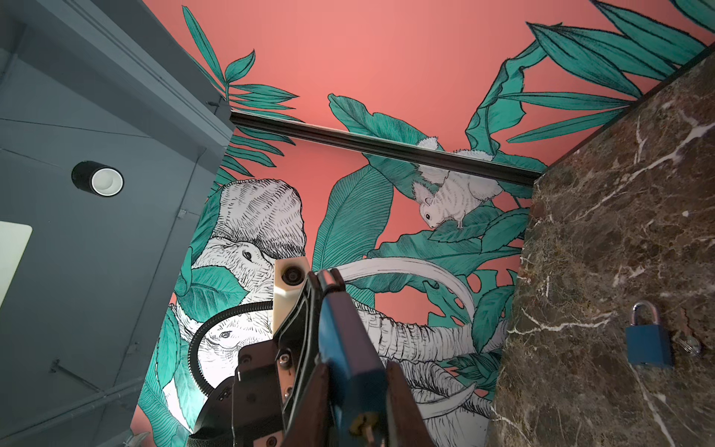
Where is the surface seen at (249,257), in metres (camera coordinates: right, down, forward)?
(-0.321, 0.074, 0.765)

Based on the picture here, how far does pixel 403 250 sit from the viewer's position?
2.298 ft

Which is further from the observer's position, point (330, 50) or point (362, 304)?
point (362, 304)

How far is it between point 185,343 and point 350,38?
2.850 feet

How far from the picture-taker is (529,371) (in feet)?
1.480

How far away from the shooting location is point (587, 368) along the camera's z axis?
0.331 metres

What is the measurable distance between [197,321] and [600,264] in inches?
37.04

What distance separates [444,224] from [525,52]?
395 millimetres

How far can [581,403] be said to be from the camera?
0.325m

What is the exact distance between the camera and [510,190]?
2.246 feet

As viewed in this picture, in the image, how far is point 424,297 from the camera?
0.670 metres

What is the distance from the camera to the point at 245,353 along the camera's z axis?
6.93 inches

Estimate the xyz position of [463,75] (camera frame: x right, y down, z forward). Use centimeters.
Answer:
(19.5, -26.3, 45.0)

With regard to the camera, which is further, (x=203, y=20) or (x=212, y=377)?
(x=212, y=377)

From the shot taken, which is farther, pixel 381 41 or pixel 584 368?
pixel 381 41

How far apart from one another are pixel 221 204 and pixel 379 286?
561mm

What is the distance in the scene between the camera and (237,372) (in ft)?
0.554
